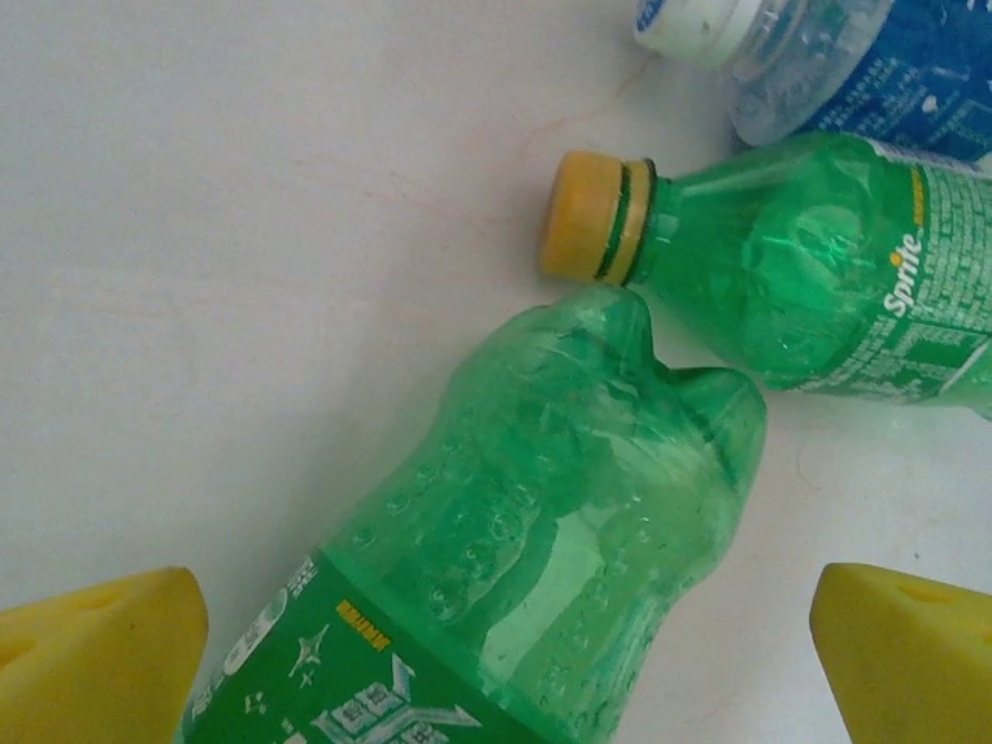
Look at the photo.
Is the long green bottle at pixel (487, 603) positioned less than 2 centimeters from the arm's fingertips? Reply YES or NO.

YES

